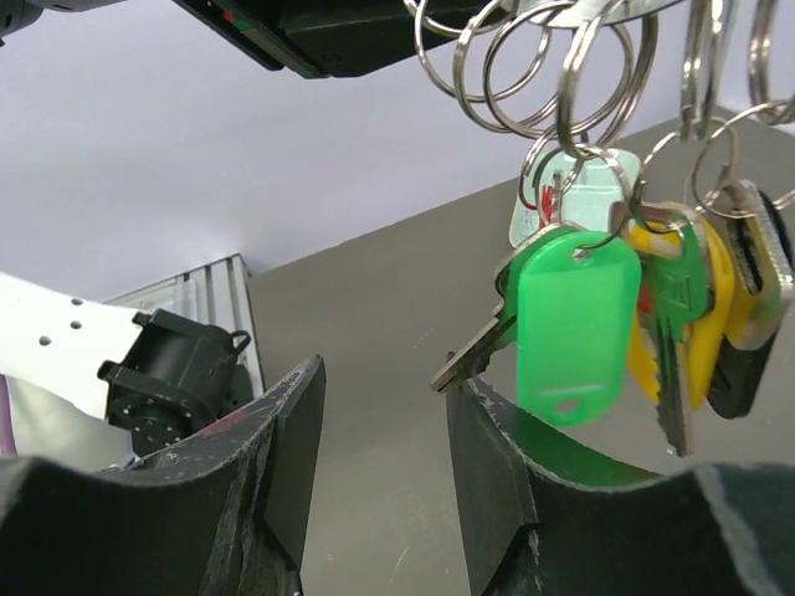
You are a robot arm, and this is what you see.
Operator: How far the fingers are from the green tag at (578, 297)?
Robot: about 6.5 centimeters
